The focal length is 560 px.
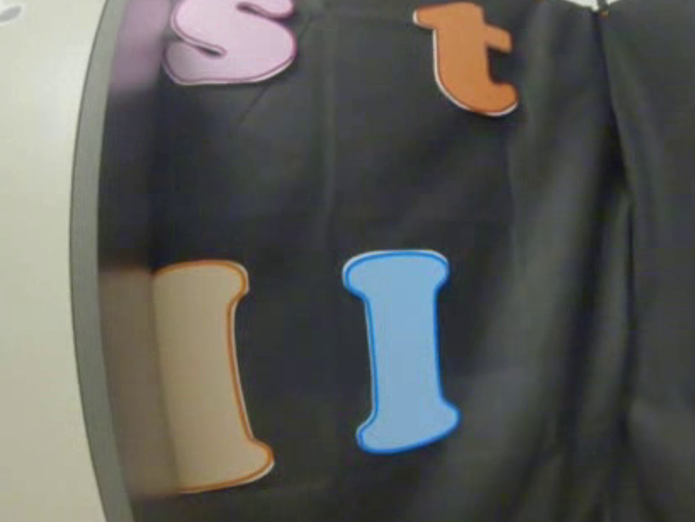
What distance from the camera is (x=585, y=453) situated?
2.580ft

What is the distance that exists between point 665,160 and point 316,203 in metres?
0.58

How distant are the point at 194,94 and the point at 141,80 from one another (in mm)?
223

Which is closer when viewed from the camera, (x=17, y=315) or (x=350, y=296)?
(x=17, y=315)

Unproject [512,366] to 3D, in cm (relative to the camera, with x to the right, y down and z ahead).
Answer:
(25.1, 17.8, 78.7)

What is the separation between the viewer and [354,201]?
2.508 ft

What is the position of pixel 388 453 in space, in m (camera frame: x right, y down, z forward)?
(0.057, 0.319, 0.754)

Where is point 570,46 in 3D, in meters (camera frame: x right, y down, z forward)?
(0.400, -0.498, 0.931)

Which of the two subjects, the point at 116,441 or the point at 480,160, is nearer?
the point at 116,441

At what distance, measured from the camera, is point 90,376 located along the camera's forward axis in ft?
0.91

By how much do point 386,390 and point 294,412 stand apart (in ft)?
0.45

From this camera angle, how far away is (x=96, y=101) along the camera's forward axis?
0.31 meters

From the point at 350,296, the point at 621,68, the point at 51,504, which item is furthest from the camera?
the point at 621,68

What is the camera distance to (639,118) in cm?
86.2

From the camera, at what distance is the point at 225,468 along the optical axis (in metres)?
0.66

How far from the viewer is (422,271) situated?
779 millimetres

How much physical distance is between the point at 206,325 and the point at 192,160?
24.2 centimetres

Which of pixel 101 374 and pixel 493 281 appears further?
pixel 493 281

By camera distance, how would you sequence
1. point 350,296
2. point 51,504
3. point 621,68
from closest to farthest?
point 51,504
point 350,296
point 621,68

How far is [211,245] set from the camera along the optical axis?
685mm

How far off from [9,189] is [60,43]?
0.398 ft

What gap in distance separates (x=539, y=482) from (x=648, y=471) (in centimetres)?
19.0

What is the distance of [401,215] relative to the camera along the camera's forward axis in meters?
0.79
